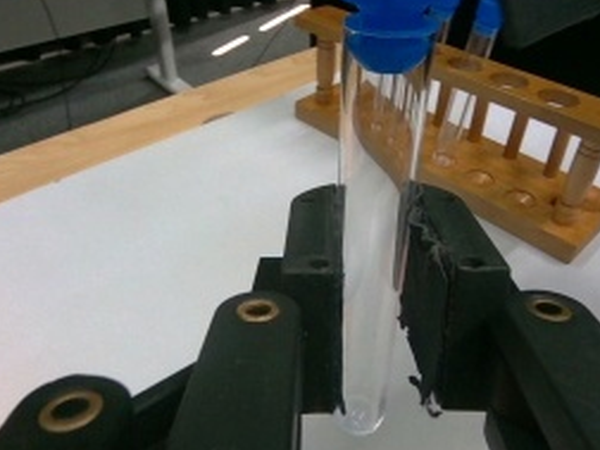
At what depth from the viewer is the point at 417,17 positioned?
0.062 metres

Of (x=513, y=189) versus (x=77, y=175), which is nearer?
(x=513, y=189)

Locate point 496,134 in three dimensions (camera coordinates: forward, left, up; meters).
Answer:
(0.403, -0.157, 0.072)

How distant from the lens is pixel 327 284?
0.079 metres

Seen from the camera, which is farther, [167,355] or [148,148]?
[148,148]

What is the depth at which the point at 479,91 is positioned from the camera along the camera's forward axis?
0.961 feet

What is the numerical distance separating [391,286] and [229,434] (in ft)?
0.139

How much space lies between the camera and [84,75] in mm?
1922

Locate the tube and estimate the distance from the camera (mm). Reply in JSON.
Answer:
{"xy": [372, 198], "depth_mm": 77}

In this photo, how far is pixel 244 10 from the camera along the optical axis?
2467 millimetres

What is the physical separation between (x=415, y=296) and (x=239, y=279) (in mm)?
211

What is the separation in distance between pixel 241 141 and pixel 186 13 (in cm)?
209.8

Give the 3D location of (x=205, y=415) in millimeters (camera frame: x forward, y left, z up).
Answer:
(55, 10, -20)

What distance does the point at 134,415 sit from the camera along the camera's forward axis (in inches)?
2.40

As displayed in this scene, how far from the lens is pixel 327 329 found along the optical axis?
0.082m

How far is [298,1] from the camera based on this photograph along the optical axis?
2559mm

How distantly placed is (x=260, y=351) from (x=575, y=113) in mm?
259
